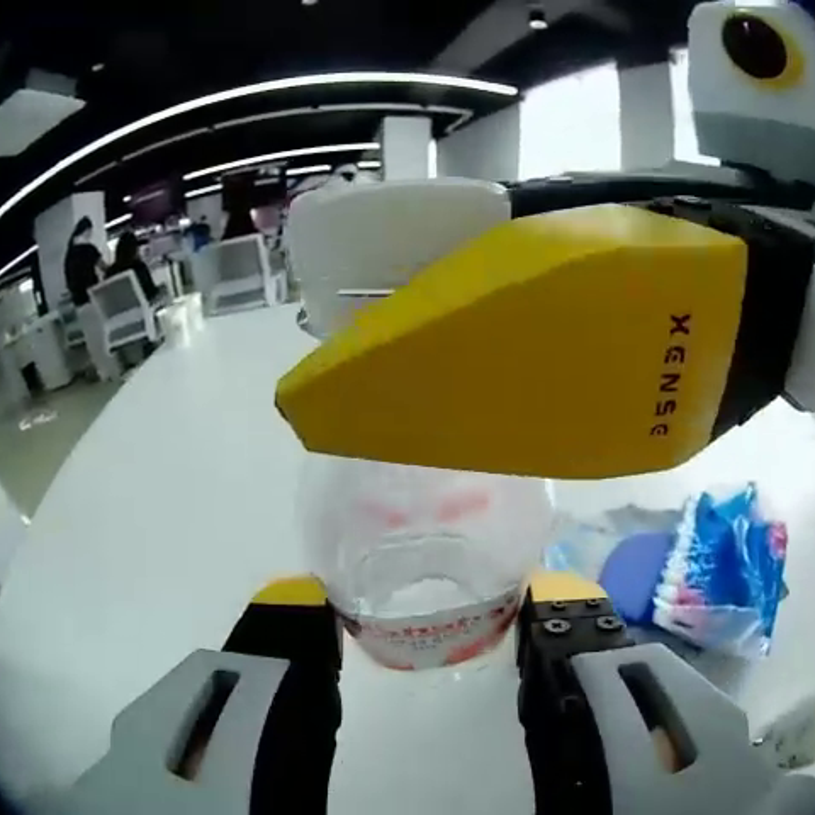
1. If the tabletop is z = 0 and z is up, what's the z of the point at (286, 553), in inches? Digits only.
0.0
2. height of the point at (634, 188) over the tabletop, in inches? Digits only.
8.6
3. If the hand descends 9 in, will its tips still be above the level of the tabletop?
no
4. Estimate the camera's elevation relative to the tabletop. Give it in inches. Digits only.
8.2
